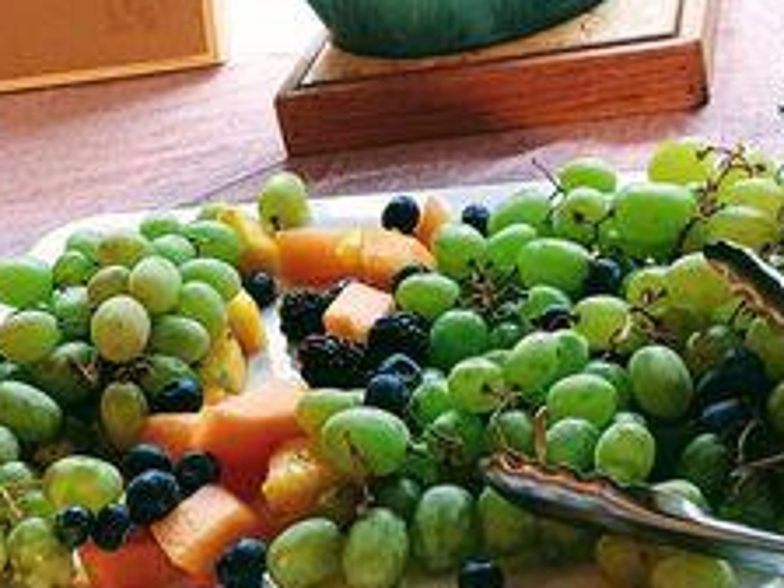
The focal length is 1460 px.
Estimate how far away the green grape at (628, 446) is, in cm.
48.7
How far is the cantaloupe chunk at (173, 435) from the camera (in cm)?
59.4
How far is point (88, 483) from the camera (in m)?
0.560
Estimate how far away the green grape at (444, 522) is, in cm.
50.9
